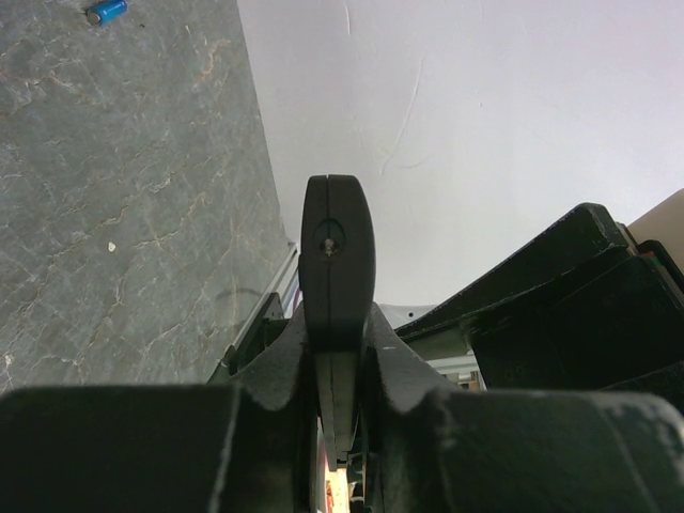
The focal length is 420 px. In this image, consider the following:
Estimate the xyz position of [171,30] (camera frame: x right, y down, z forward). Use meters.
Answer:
(-0.171, -0.220, 0.401)

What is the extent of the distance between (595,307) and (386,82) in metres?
0.624

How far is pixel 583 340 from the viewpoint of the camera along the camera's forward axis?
165 mm

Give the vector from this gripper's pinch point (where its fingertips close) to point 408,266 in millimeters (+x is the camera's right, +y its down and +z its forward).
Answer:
(120, -1, 673)

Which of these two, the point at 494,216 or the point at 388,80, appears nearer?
the point at 388,80

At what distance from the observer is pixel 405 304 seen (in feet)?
2.808

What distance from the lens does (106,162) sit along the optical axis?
0.279 metres

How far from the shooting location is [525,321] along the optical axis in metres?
0.189

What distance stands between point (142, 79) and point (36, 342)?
0.229 metres

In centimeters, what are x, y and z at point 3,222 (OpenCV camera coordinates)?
(-16.5, -1.7, 19.8)

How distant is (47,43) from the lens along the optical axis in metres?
0.241

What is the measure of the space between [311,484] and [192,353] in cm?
30.3

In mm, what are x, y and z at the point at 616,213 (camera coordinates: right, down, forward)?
(487, -81, 757)

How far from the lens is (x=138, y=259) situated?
30.1 centimetres

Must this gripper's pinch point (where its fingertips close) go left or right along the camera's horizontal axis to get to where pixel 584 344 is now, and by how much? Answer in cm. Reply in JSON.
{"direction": "right", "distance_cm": 9.5}

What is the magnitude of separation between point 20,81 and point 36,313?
12.2cm

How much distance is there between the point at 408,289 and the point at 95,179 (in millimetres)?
652

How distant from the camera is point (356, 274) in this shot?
0.254ft

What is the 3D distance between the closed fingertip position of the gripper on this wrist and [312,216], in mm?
75

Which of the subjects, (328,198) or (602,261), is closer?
(328,198)

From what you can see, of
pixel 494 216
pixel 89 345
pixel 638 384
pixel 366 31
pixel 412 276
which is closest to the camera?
pixel 638 384

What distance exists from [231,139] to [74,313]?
34.9 centimetres

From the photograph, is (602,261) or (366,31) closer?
(602,261)

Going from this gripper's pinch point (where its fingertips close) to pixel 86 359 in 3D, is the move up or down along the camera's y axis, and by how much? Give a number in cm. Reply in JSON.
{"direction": "down", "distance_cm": 3.9}

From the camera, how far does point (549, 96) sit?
2.282 ft

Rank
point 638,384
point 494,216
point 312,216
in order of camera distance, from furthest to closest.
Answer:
point 494,216 > point 638,384 > point 312,216

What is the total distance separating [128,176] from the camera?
30.2cm
